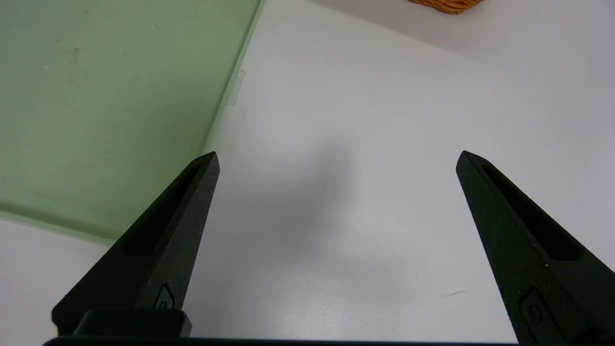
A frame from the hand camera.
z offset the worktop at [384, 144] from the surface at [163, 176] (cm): 4
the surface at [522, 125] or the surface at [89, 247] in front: surface at [89, 247]
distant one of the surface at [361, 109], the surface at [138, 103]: surface at [361, 109]
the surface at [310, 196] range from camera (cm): 22
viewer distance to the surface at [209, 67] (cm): 23
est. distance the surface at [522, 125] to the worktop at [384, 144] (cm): 14
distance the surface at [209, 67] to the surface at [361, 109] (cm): 12
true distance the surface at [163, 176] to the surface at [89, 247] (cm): 6
